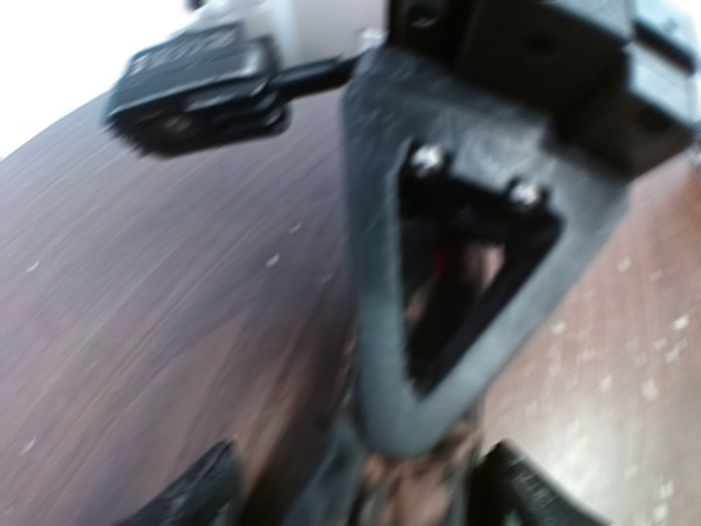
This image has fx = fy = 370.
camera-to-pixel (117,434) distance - 0.099 m.
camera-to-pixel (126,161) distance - 0.228 m.
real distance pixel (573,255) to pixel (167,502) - 0.098 m.
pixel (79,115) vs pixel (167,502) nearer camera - Pixel (167,502).
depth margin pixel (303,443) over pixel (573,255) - 0.035 m.
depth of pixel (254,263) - 0.152 m.
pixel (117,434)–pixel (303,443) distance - 0.066 m.
